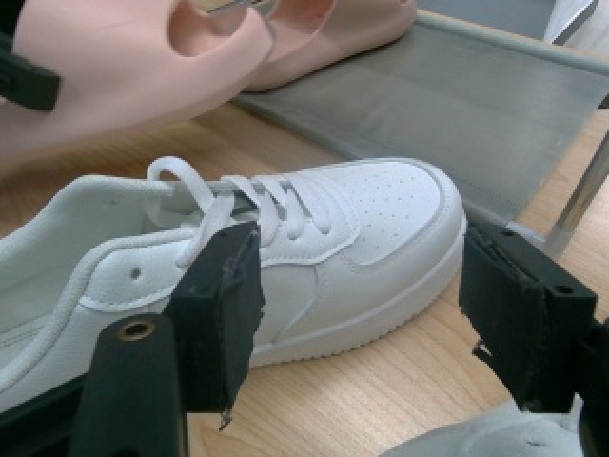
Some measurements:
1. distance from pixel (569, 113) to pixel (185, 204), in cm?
approx 33.3 centimetres
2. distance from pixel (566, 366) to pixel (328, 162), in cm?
approx 26.4 centimetres
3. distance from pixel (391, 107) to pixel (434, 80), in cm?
approx 6.3 centimetres
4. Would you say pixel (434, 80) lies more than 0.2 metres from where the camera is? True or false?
true
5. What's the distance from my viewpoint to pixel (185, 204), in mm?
About 181 millimetres.
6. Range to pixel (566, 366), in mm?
The depth is 72 millimetres.
